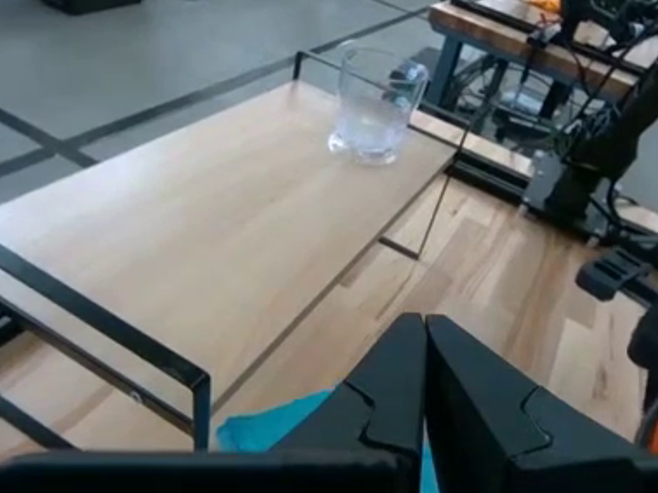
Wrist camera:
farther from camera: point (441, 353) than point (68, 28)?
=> No.
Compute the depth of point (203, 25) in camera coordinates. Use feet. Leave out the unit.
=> 11
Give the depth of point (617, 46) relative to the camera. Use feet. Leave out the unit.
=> 5
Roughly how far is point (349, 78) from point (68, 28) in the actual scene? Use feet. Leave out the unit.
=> 10
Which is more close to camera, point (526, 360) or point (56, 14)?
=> point (526, 360)
